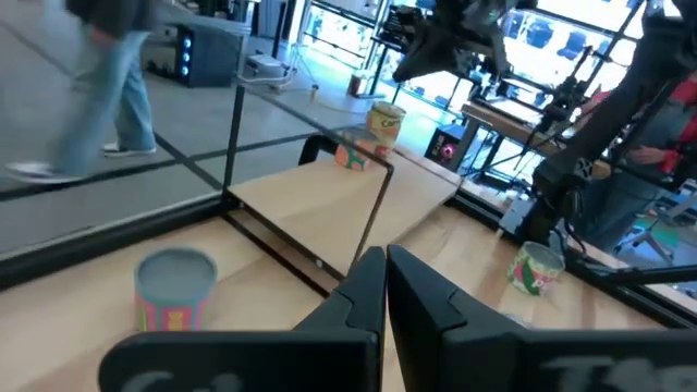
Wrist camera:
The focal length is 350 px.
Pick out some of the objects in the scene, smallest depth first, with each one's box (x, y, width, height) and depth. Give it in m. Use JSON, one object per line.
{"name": "wooden board", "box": [0, 219, 321, 173], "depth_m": 0.283}
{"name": "tin can", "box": [135, 248, 82, 83], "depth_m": 0.292}
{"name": "black metal frame", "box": [0, 86, 697, 243], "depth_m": 0.305}
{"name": "wooden board", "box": [231, 154, 226, 120], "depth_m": 0.486}
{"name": "wooden board", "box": [400, 207, 262, 122], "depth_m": 0.591}
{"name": "tin can", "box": [334, 127, 50, 44], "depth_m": 0.617}
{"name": "tin can", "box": [367, 101, 39, 50], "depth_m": 0.639}
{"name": "wooden board", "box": [461, 102, 149, 77], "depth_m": 1.820}
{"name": "black computer tower", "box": [425, 124, 39, 43], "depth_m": 2.555}
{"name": "black computer tower", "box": [173, 24, 70, 63], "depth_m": 3.221}

